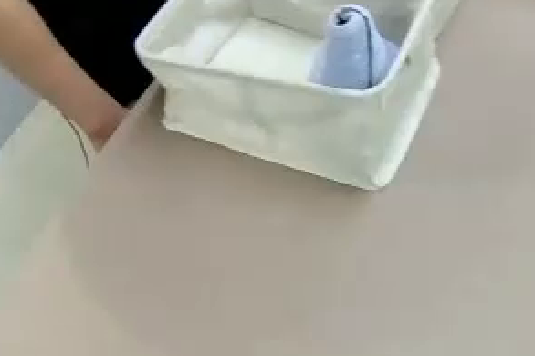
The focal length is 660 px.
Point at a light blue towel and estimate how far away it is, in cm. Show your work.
Location: (355, 59)
Edges: (343, 88), (370, 16)
Size in pixels = sqrt((370 - 343)**2 + (88 - 16)**2) = 77 px
True size ~ 7.0 cm
Distance = focal length * true size / size in pixels = 660 * 7.0 / 77 = 60.0 cm
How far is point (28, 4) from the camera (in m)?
0.699
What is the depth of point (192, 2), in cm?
74.0
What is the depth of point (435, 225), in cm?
66.7
